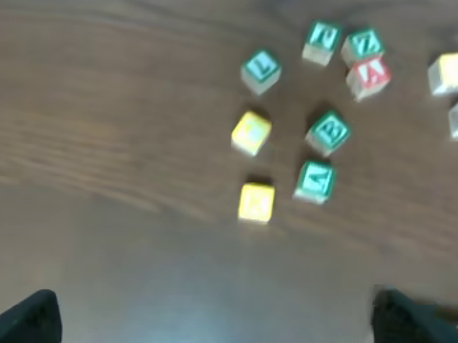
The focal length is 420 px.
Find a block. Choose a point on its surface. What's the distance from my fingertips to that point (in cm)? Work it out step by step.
Where the fingertips would meet: pixel (209, 313), depth: about 9.5 cm
Block: pixel (453, 66), depth: about 41.3 cm
Forward = object depth - fingertip depth = 41.3 - 9.5 = 31.8 cm
Right of the fingertips: about 24.2 cm
Down from the fingertips: about -13.4 cm
Straight-line distance = sqrt(forward^2 + right^2 + down^2) = sqrt(31.8^2 + 24.2^2 + (-13.4)^2) = 42.1 cm
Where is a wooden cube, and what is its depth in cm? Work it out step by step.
Location: (263, 66)
Edges: (247, 85), (274, 58)
Size in pixels = sqrt((274 - 247)^2 + (85 - 58)^2) = 38 px
Physical size: about 3.9 cm
Distance = focal length * physical size / size in pixels = 420 * 3.9 / 38 = 43.1 cm
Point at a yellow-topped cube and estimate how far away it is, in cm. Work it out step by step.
Location: (251, 130)
Edges: (241, 150), (261, 116)
Size in pixels = sqrt((261 - 241)^2 + (150 - 116)^2) = 39 px
Physical size: about 3.9 cm
Distance = focal length * physical size / size in pixels = 420 * 3.9 / 39 = 42.0 cm
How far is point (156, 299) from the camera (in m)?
0.414
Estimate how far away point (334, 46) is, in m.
0.426
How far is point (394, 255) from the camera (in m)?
0.408
